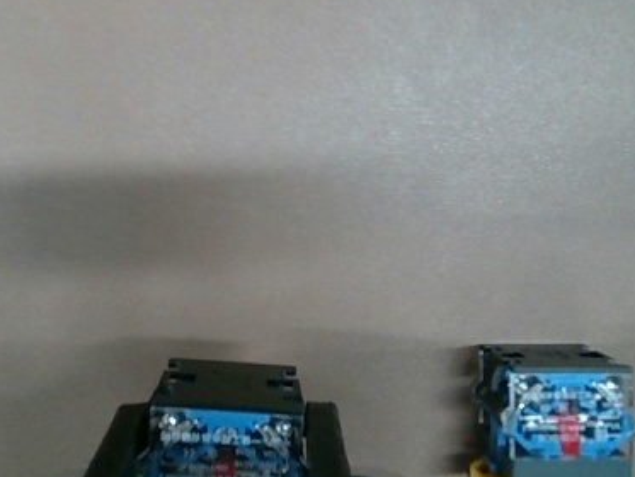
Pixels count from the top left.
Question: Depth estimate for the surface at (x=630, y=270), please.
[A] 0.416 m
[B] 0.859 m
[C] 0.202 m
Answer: C

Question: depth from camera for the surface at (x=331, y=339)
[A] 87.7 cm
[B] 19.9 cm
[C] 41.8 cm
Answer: B

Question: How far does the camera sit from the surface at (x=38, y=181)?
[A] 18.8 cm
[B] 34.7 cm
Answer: A

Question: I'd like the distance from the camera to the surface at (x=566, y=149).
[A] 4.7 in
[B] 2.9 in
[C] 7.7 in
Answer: C

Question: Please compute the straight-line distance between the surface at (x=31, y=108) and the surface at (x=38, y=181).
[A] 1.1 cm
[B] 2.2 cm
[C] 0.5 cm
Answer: B

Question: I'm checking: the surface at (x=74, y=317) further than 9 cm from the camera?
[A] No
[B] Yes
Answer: B

